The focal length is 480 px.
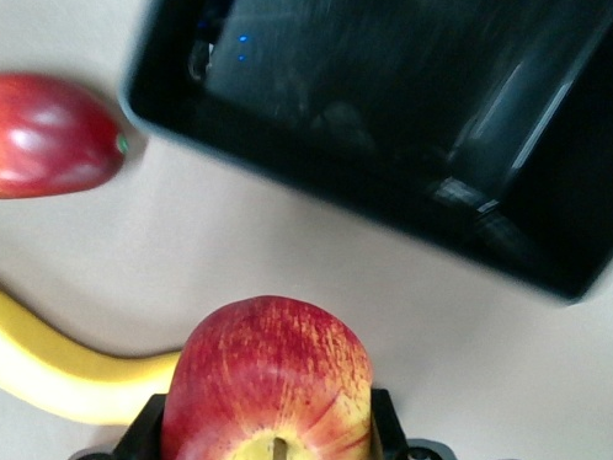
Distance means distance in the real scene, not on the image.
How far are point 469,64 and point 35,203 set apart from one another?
0.281 metres

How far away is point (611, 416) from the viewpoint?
426 millimetres

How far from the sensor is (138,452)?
123mm

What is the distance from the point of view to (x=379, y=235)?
1.081ft

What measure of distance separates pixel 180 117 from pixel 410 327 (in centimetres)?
23.3

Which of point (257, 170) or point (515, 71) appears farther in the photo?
point (515, 71)

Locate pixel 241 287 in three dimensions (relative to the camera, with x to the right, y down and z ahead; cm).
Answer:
(-4.5, 4.0, 33.2)

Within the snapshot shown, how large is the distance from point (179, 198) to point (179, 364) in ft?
0.582

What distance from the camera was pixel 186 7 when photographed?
0.719 ft

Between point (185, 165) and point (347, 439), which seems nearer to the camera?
point (347, 439)

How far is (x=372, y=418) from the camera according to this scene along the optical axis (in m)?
0.138

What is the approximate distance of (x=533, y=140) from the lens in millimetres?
313

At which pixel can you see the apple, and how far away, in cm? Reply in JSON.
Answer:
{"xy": [268, 411], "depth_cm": 12.4}

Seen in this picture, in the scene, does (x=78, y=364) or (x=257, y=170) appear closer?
(x=257, y=170)

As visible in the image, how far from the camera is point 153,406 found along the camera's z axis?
0.474 ft

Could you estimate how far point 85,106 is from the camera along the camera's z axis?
24.2cm

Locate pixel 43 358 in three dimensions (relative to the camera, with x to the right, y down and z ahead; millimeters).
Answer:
(-171, 84, 306)

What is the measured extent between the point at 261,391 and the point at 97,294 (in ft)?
0.779
